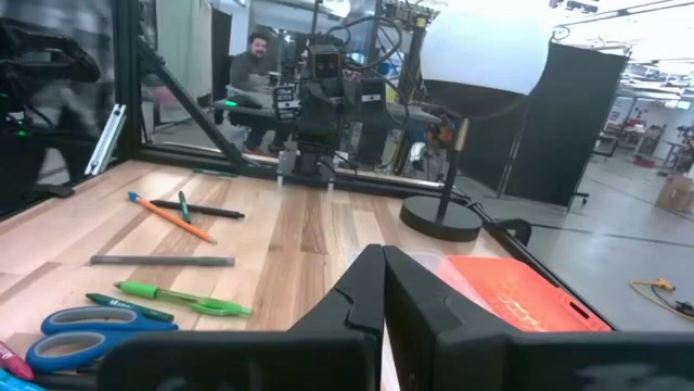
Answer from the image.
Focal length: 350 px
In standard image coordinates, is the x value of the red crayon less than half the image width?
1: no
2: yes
2
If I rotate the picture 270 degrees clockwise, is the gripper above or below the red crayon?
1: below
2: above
2
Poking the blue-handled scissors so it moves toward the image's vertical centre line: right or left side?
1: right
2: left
2
